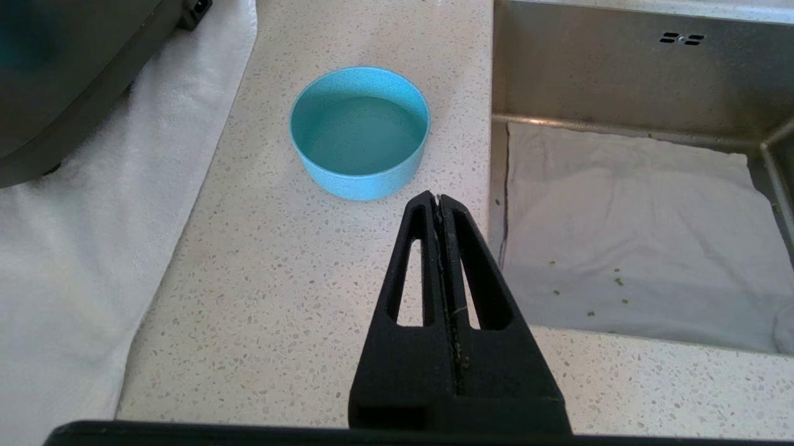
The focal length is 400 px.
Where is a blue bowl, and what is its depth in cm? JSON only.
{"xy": [360, 116], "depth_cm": 37.0}
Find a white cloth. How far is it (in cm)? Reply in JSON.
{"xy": [92, 220], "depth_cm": 32.7}
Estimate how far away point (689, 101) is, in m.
0.46
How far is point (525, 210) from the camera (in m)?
0.42
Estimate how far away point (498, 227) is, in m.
0.41
